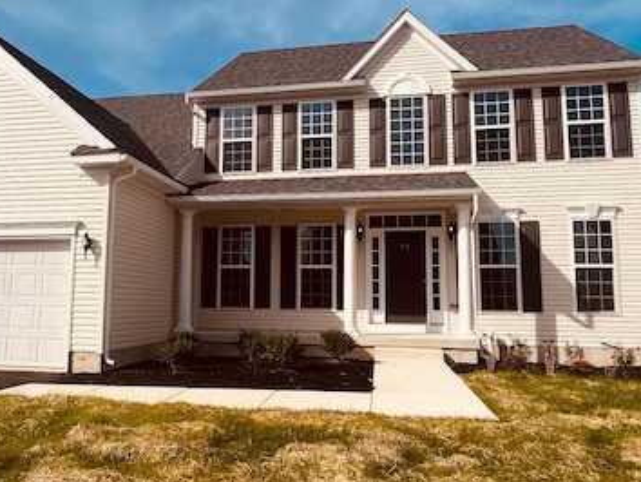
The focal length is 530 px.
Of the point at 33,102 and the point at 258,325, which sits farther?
the point at 258,325

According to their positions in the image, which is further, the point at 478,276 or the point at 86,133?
the point at 478,276

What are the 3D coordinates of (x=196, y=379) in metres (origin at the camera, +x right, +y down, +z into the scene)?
(-2.24, 2.47, 9.30)

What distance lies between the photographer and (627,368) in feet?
40.0

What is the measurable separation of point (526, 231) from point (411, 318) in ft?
11.2

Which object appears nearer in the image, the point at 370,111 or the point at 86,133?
the point at 86,133

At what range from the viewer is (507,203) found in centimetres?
1340

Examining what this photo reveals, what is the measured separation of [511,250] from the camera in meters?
13.3

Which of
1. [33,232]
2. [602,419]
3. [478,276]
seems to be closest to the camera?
[602,419]

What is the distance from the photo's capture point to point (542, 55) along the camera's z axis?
1381 cm

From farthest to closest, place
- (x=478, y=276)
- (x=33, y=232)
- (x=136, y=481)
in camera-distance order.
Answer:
(x=478, y=276)
(x=33, y=232)
(x=136, y=481)

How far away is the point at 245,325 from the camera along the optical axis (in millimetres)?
13541

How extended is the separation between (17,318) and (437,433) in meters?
8.59

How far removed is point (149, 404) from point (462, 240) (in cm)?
790

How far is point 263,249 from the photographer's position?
13790 mm

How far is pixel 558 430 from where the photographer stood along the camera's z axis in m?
6.60

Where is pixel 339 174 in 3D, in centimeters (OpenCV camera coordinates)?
(45, -174, 1393)

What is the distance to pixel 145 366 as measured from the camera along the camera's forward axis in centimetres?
1063

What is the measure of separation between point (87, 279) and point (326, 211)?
6168 mm

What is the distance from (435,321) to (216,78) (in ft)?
29.2

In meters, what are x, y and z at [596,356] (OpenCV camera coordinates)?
(6.19, 2.59, 12.77)

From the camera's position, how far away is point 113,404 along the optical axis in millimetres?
6999

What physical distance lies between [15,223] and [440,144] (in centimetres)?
1019
